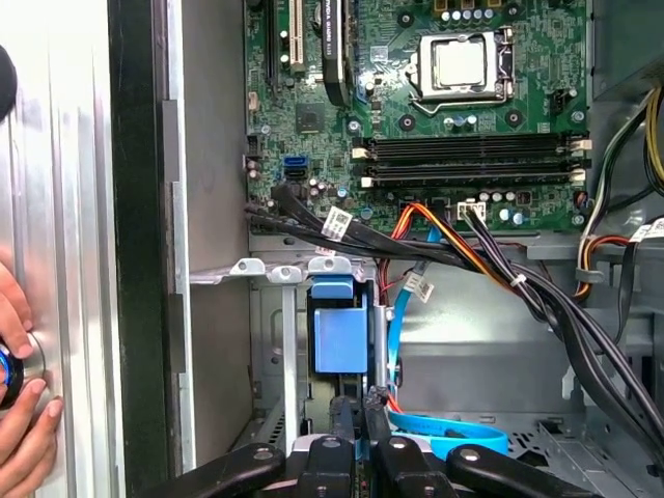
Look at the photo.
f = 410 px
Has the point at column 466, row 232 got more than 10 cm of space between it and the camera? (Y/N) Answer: Y
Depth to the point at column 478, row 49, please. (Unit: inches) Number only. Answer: 11
